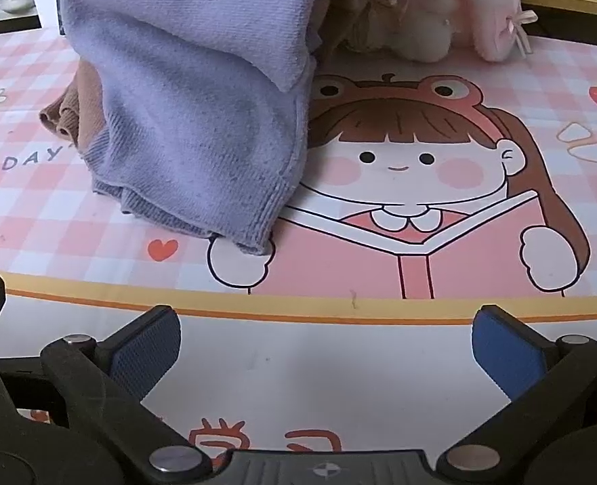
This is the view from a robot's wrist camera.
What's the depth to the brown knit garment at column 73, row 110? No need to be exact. 0.32 meters
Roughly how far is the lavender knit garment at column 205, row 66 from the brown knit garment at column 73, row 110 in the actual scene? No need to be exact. 0.12 meters
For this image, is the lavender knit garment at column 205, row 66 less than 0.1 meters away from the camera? No
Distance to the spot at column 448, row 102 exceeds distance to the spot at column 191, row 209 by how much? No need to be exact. 0.09 meters
